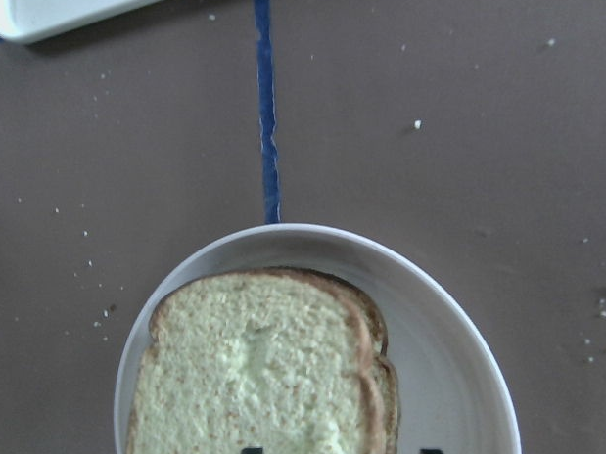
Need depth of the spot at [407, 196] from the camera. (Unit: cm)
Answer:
23
